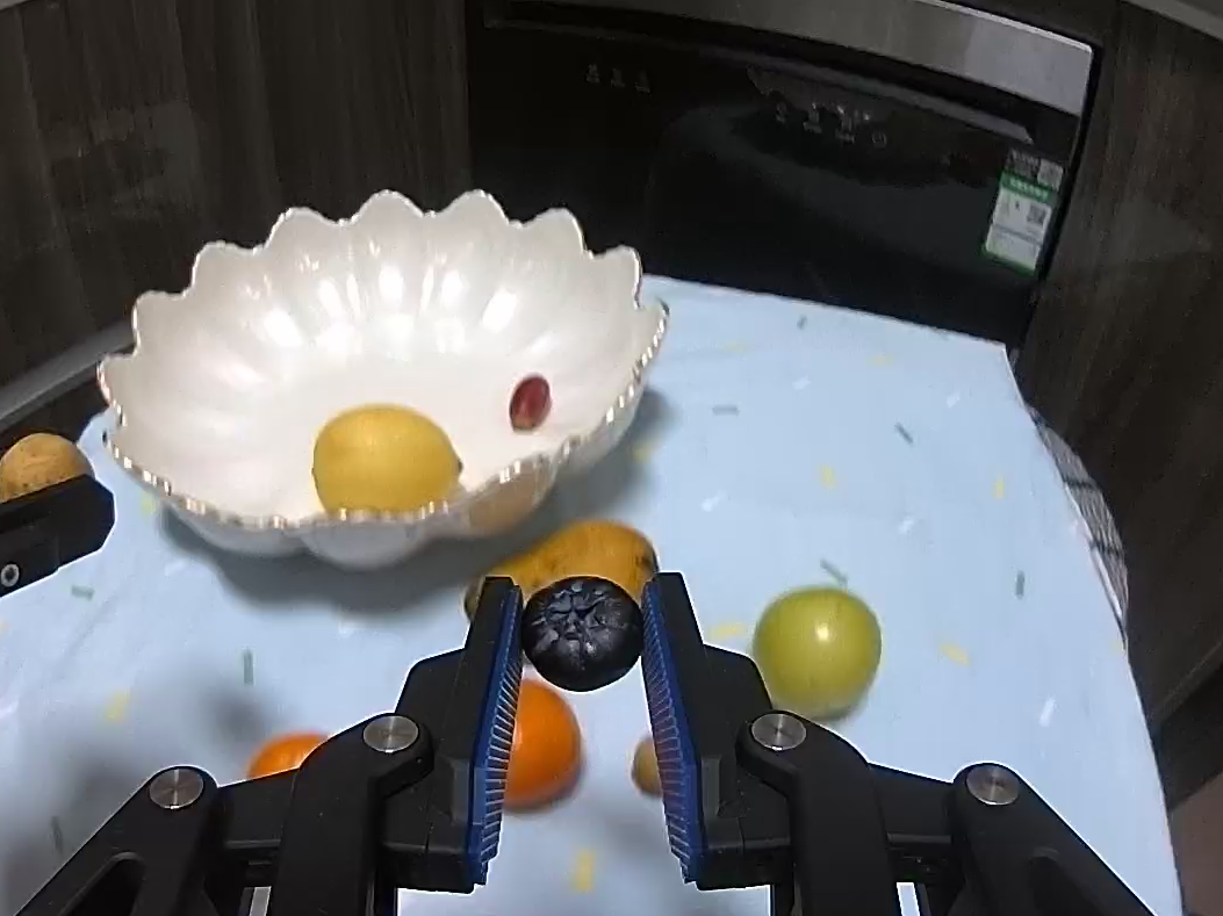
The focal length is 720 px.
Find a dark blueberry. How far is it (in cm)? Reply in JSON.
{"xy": [584, 627], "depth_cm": 11.5}
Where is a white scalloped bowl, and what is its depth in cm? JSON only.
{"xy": [430, 314], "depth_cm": 43.5}
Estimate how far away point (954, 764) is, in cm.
21.6
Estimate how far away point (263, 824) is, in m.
0.06
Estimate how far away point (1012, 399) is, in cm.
37.8
